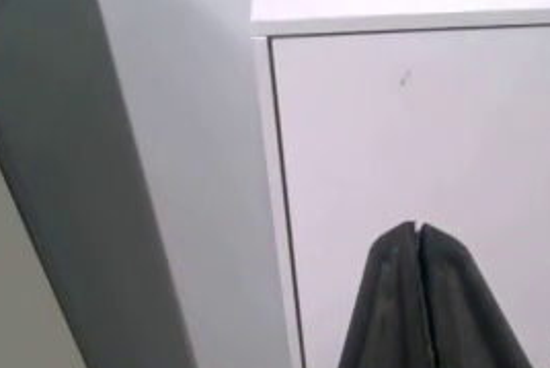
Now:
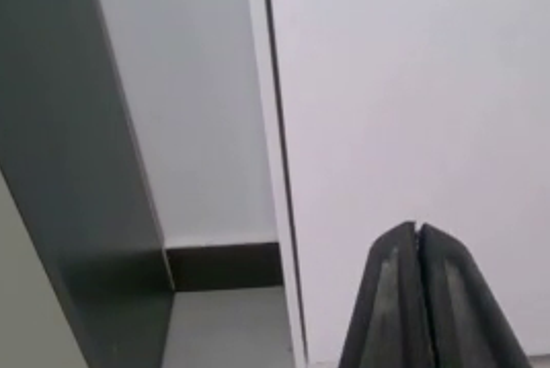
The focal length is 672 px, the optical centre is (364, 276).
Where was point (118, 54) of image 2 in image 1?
[170, 263]
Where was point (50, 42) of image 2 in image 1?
[132, 300]
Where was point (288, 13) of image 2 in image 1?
[312, 340]
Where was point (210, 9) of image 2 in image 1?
[243, 233]
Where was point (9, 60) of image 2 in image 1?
[112, 340]
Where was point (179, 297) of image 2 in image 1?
out of view
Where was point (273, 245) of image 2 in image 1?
out of view
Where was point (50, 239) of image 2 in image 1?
out of view
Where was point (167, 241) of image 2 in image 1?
out of view
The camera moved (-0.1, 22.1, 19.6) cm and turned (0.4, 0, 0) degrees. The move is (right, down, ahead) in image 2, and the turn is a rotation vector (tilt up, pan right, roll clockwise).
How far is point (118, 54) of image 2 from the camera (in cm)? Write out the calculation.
Match in image 1: (170, 263)
Lens distortion: small
With the camera's turn undone = (170, 263) rotated by (-0.4, 0, 0) degrees = (170, 268)
Disparity in y = 268 - 54 = 214 px
Pixels from centre = 268 - 276 = -8 px
Depth = (focal length × move down - pixels from centre × move ahead) / disparity = (672 × 22.1 - (-8) × 19.6) / 214 = (14851.2 - (-156.8)) / 214 = 15008 / 214 = 70.1 cm
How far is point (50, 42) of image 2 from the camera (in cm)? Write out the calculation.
Match in image 1: (132, 300)
Lens distortion: small
With the camera's turn undone = (132, 300) rotated by (-0.4, 0, 0) degrees = (132, 305)
Disparity in y = 305 - 42 = 263 px
Pixels from centre = 305 - 276 = 29 px
Depth = (focal length × move down - pixels from centre × move ahead) / disparity = (672 × 22.1 - 29 × 19.6) / 263 = (14851.2 - 568.4) / 263 = 14282.8 / 263 = 54.3 cm
